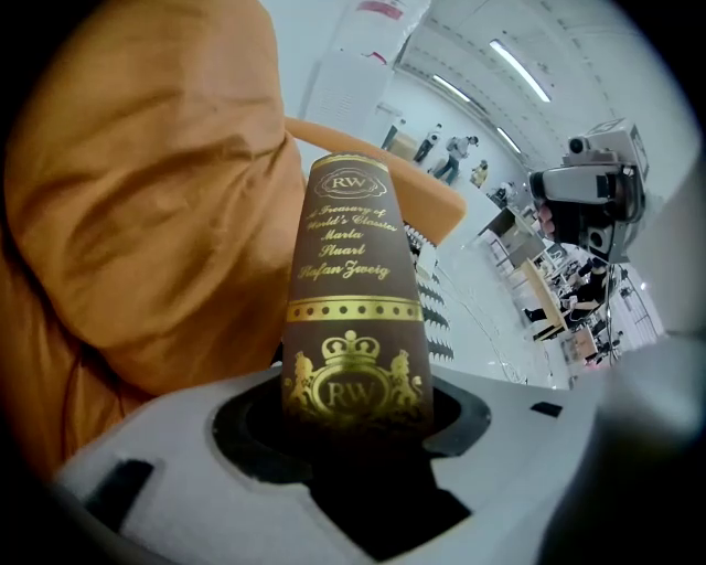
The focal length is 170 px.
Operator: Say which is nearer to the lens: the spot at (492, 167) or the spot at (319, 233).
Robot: spot at (319, 233)
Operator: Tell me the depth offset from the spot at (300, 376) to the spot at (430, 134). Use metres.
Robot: 3.372
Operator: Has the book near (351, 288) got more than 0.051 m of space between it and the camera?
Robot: Yes
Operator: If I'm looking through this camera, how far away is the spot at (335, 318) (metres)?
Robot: 0.067
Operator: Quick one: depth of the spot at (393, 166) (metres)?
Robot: 0.353
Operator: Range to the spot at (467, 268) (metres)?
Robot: 1.399
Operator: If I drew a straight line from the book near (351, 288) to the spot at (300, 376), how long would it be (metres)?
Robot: 0.044
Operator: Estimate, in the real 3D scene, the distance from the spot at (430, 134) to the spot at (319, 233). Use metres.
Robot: 5.629
